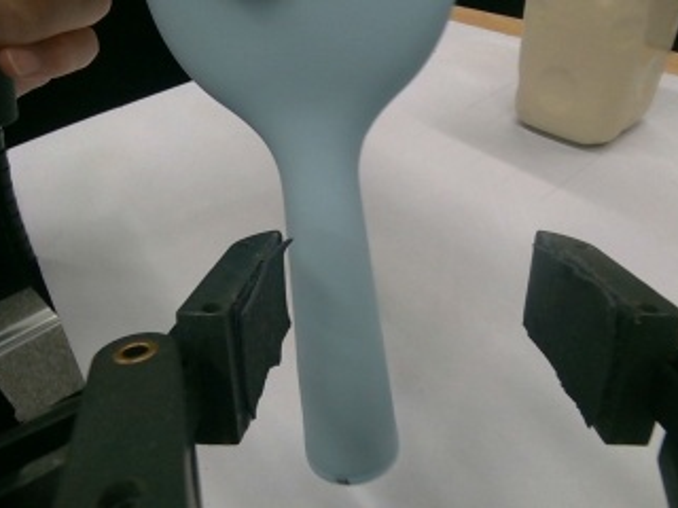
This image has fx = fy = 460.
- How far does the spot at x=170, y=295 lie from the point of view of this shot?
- approximately 27.7 centimeters
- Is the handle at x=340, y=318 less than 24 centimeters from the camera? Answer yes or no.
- yes
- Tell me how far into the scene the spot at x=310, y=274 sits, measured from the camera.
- approximately 11.8 centimeters
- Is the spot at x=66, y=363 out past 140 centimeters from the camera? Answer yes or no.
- no
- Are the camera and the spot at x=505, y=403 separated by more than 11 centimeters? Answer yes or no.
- yes
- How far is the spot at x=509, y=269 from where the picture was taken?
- approximately 24.9 centimeters
